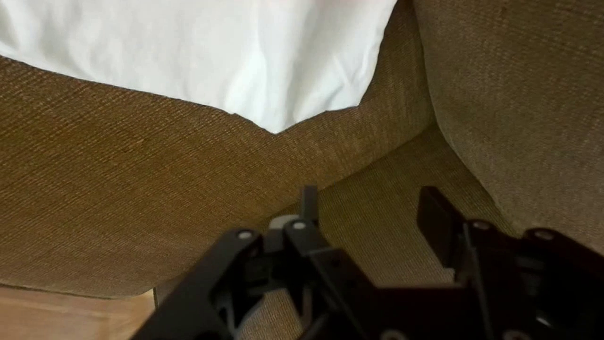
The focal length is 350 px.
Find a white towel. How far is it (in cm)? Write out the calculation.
Location: (203, 52)
Edges: (34, 66), (375, 66)
Span in the image = 375 − 34 = 341 px
True span ≈ 26.9 cm
Depth = focal length × true span / span in the image = 350 × 26.9 / 341 = 27.6 cm
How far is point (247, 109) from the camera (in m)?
0.332
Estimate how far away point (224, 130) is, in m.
0.371
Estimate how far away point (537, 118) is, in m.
0.266
